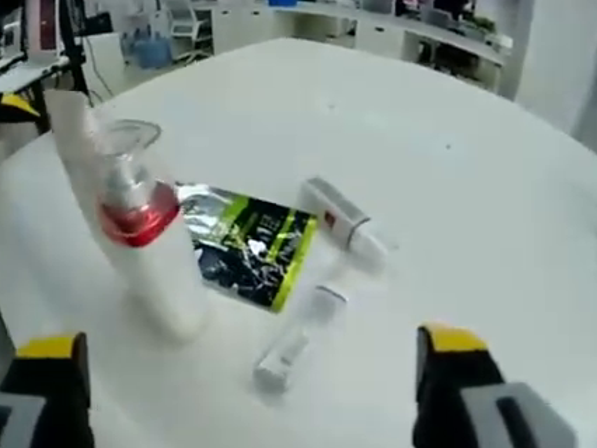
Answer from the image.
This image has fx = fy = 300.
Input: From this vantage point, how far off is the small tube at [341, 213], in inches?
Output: 11.1 inches.
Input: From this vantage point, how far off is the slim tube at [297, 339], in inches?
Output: 7.5 inches.
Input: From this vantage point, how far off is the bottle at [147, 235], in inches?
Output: 5.0 inches.
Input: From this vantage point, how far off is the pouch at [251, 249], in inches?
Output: 10.8 inches.
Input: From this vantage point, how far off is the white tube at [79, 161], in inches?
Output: 4.8 inches.
